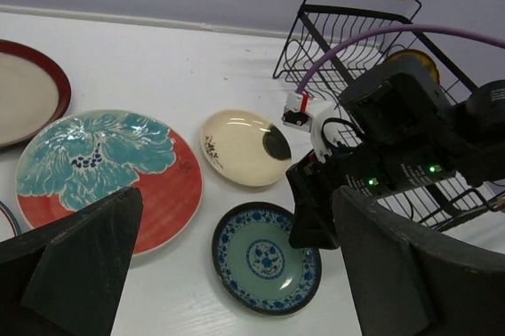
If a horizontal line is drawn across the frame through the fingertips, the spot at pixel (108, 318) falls below it.
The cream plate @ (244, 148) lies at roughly 55.8 cm from the camera.
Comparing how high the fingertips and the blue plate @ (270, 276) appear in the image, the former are higher.
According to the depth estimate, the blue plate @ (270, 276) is 43.8 cm from the camera.
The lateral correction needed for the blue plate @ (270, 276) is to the right.
